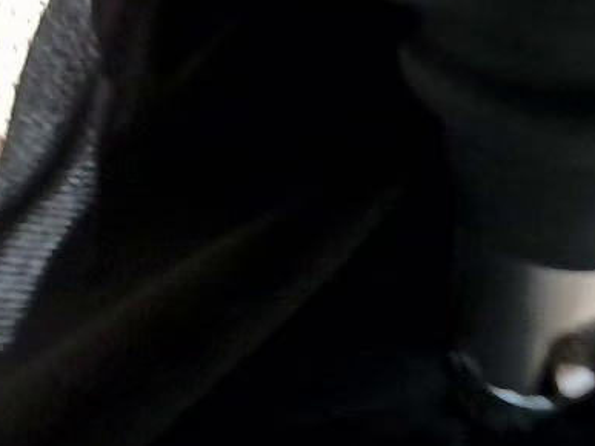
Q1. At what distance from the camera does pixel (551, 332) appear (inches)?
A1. roughly 3.3 in

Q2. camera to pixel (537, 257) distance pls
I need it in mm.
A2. roughly 76 mm

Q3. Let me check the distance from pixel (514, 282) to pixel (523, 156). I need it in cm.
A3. roughly 2.4 cm

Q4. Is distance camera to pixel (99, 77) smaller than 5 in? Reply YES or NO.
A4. YES

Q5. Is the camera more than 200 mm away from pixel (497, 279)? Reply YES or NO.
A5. NO

